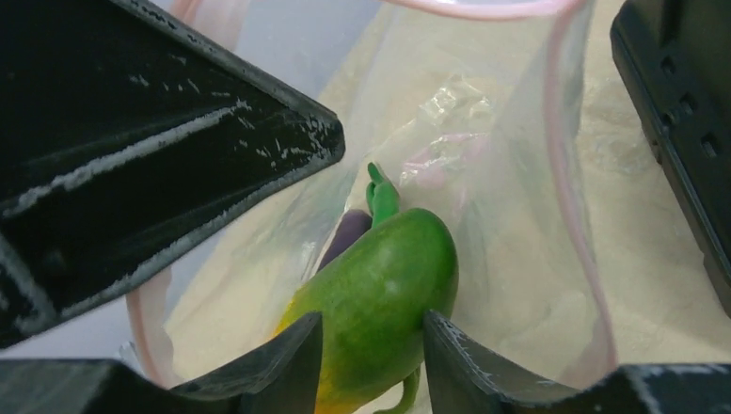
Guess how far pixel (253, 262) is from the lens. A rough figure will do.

47 centimeters

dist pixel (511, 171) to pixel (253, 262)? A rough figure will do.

30 centimeters

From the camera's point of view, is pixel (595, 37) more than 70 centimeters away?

No

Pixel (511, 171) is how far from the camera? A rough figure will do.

36 centimeters

